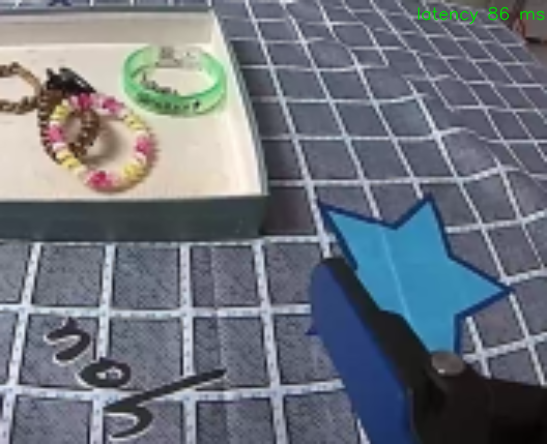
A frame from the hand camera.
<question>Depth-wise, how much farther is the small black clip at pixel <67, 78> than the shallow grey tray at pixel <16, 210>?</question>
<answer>3.2 inches behind.</answer>
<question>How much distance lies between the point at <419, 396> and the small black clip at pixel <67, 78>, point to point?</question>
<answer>About 11.6 inches.</answer>
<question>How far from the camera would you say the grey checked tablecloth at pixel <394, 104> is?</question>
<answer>Looks like 14.8 inches.</answer>
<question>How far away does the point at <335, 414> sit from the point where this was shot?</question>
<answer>That's 8.3 inches.</answer>
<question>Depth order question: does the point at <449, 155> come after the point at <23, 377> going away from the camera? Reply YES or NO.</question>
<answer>YES.</answer>
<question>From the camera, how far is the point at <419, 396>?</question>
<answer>It's roughly 3.1 inches from the lens.</answer>
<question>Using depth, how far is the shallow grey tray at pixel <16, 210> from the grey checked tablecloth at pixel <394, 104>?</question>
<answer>Roughly 11.4 inches in a straight line.</answer>
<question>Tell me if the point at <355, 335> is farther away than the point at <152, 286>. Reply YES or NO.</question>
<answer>NO.</answer>
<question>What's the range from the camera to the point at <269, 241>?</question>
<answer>About 10.5 inches from the camera.</answer>
